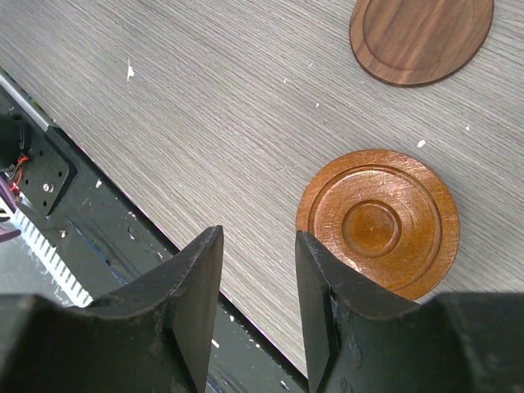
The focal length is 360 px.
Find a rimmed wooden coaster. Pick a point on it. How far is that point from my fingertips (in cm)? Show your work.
Where the fingertips would meet: pixel (255, 237), depth: about 14.9 cm
Rimmed wooden coaster: pixel (378, 211), depth: about 24.7 cm
Forward = object depth - fingertip depth = 24.7 - 14.9 = 9.8 cm
Right of the fingertips: about 8.3 cm
Down from the fingertips: about -0.7 cm
Total distance = sqrt(forward^2 + right^2 + down^2) = sqrt(9.8^2 + 8.3^2 + (-0.7)^2) = 12.9 cm
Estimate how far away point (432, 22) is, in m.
0.236
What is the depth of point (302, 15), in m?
0.278
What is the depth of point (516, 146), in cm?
22.0
